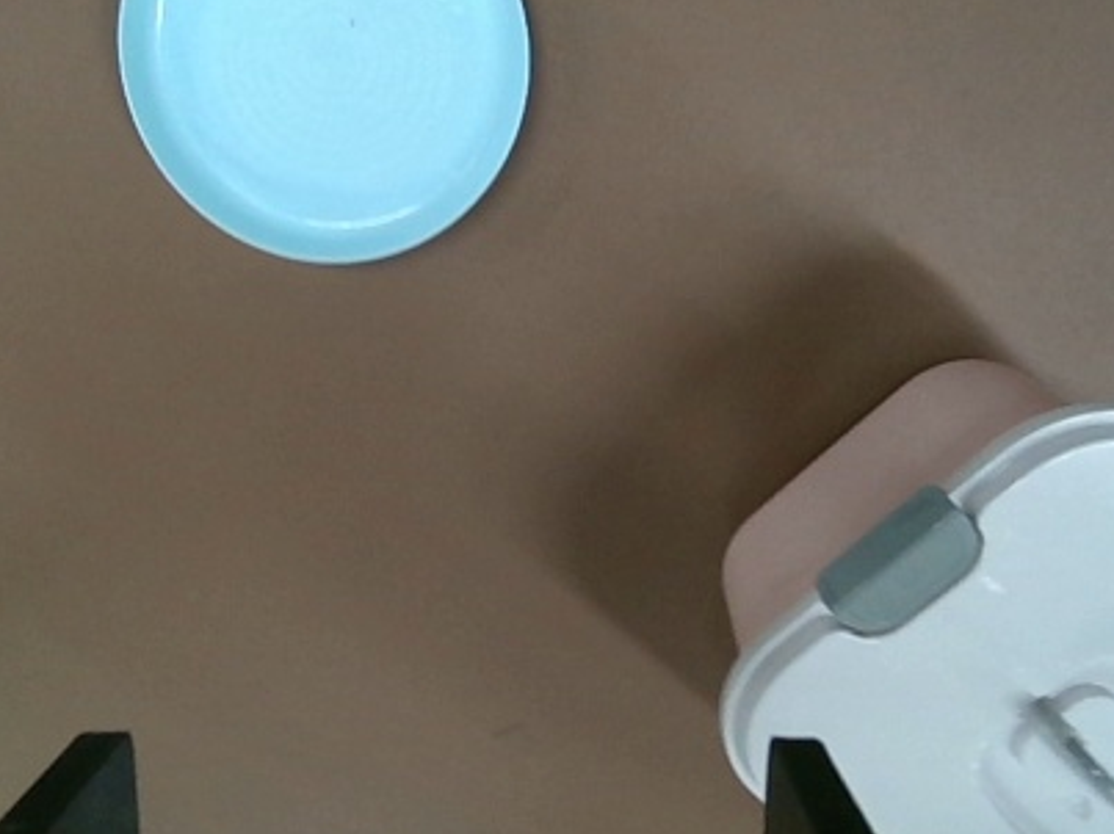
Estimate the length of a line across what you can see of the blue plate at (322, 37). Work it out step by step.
Physical span ~ 18.6 cm
Opposite edges: (120, 48), (529, 48)
Span in the image = 529 - 120 = 409 px
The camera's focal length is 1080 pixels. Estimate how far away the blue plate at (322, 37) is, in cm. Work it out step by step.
Distance from the camera = focal length * physical span / span in the image = 1080 * 18.6 / 409 = 49.1 cm
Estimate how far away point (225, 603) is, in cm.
61.0
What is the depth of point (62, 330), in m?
0.55
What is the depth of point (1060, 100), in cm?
51.4
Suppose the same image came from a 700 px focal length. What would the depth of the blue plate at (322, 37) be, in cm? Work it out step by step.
Distance from the camera = focal length * physical span / span in the image = 700 * 18.6 / 409 = 31.8 cm
